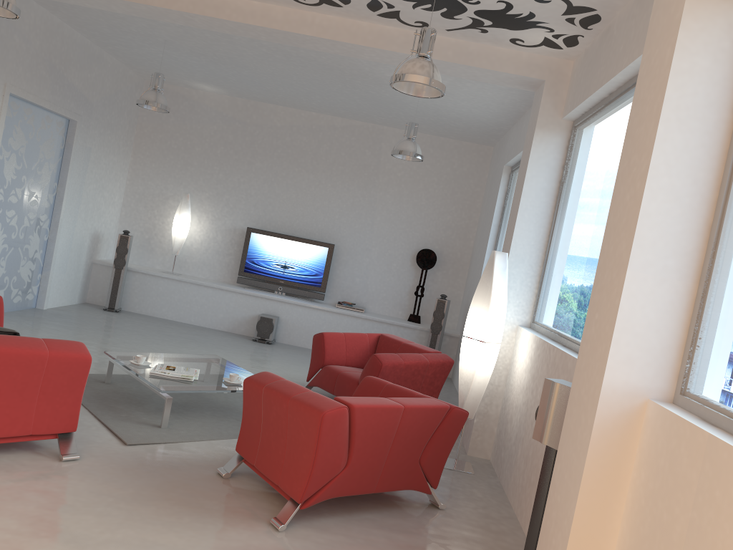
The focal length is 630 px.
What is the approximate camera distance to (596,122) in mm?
4794

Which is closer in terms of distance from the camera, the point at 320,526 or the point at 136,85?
the point at 320,526

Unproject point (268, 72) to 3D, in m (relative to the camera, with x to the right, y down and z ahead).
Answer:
(-1.21, -2.51, 7.89)

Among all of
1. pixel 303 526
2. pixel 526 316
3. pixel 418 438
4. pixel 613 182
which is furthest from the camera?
pixel 526 316

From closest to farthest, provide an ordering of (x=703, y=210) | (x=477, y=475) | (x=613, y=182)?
(x=703, y=210) < (x=613, y=182) < (x=477, y=475)

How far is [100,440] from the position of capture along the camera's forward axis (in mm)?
4211

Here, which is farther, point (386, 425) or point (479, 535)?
point (479, 535)

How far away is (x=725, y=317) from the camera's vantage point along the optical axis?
2457 mm

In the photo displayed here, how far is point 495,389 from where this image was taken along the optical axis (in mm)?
5511

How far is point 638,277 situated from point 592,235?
5.69ft

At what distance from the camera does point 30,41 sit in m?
6.90

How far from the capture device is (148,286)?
938 cm

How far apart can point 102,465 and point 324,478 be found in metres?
1.39

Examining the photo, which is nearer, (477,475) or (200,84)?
(477,475)

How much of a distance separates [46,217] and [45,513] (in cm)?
585

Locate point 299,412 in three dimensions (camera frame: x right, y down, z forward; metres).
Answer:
(-0.37, 0.77, 3.53)

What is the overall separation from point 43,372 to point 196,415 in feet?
5.35

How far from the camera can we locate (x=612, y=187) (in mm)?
4119

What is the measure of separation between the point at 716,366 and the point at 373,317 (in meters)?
6.87

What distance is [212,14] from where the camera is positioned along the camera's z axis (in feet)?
18.1

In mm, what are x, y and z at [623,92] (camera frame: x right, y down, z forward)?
(1712, -1220, 4234)

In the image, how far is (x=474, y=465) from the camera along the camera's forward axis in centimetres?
528

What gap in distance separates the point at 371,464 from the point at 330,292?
6.24 meters
